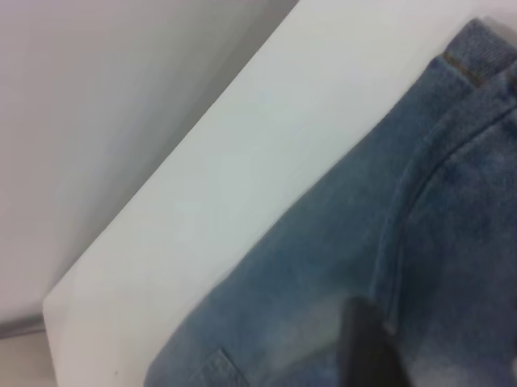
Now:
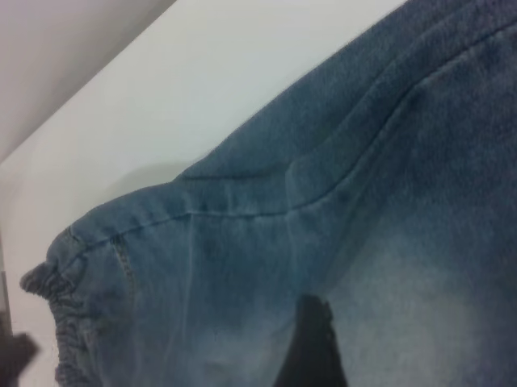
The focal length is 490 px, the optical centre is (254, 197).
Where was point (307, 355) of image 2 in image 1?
on the gripper
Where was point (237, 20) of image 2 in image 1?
[237, 152]
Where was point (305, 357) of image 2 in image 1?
on the gripper
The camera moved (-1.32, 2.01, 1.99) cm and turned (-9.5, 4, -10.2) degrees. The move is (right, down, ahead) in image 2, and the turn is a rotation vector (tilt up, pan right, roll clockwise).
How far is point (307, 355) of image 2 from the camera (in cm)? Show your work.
In image 1: it moves with the camera, so can't triangulate
Estimated depth ≈ 9.4 cm
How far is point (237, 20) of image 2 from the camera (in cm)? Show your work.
In image 1: (237, 152)
Lens distortion: small
Corrected for the turn = (237, 152) rotated by (9.5, -4, 10.2) degrees = (218, 63)
Parallax in y = 63 - 20 = 43 px
Pixels from centre = 63 - 197 = -134 px
Depth = (focal length · move down - pixels from centre · move ahead) / parallax = (490 · 2.01 - (-134) · 1.99) / 43 = (984.9 - (-266.66)) / 43 = 1251.56 / 43 = 29.1 cm
